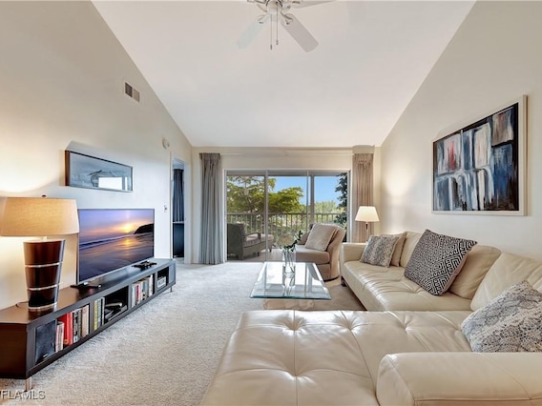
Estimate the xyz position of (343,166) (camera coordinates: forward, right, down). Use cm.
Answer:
(507, 140, -71)

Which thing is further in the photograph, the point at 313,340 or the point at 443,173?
the point at 443,173

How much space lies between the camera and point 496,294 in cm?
157

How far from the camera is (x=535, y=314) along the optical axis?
1.10 metres

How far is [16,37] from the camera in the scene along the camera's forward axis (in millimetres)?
1995

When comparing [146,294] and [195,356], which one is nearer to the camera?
[195,356]

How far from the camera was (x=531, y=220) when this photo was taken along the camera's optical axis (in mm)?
1819

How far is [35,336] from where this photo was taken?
1.73 meters

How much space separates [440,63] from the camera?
2922mm

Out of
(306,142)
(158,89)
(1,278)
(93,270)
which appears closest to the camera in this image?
(1,278)

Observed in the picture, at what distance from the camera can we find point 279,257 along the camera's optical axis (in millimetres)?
5342

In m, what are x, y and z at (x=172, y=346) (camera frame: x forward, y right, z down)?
(2.14, -0.77, 1.13)

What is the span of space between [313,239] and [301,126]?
1897mm

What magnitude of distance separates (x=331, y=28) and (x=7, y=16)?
2620 millimetres

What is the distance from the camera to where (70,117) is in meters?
2.47

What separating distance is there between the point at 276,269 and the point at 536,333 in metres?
2.34

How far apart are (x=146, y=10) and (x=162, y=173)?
208cm

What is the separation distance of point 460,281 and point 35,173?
11.1ft

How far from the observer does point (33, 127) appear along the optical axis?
2.13 meters

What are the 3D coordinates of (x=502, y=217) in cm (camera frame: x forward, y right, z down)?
(209, 190, 12)

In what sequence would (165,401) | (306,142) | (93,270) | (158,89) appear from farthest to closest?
(306,142)
(158,89)
(93,270)
(165,401)

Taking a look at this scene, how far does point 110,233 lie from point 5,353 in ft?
3.88

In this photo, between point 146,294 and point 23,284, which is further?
point 146,294
